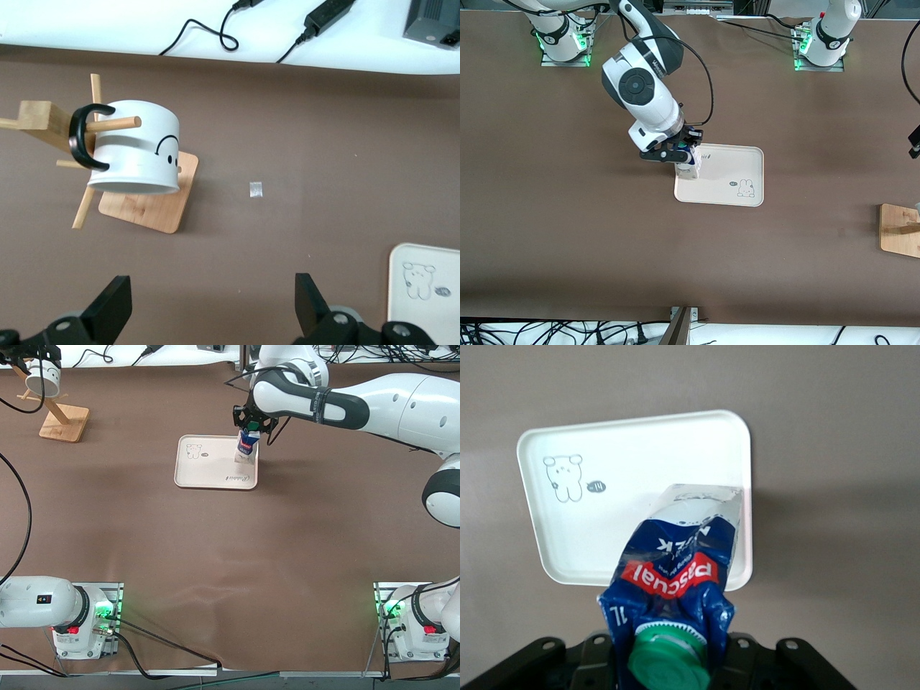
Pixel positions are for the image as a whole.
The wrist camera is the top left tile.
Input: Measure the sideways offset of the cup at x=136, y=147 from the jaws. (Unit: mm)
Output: left 83 millimeters
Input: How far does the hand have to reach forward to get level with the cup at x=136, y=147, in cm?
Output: approx. 11.4 centimeters
